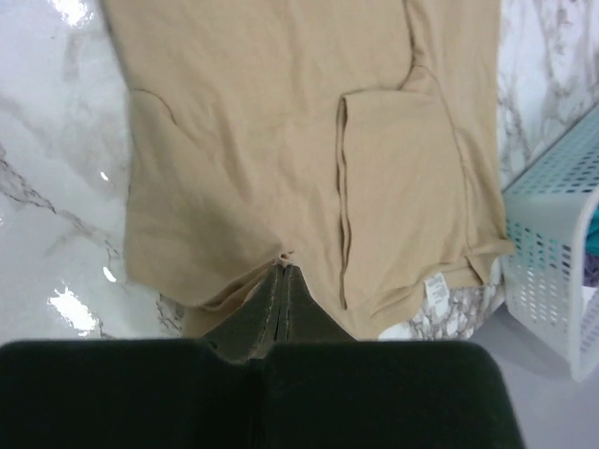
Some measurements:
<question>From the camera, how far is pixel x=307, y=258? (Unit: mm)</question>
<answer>About 298 millimetres.</answer>
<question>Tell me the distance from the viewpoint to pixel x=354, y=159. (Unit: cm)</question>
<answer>29.2 centimetres.</answer>
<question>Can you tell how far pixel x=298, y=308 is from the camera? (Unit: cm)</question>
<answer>Estimated at 10.1 centimetres.</answer>
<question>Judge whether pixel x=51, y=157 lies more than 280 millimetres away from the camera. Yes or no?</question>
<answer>no</answer>
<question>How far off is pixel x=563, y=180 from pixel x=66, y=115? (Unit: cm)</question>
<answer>roughly 43.0 centimetres</answer>
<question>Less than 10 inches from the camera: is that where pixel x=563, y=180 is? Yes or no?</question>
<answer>no</answer>
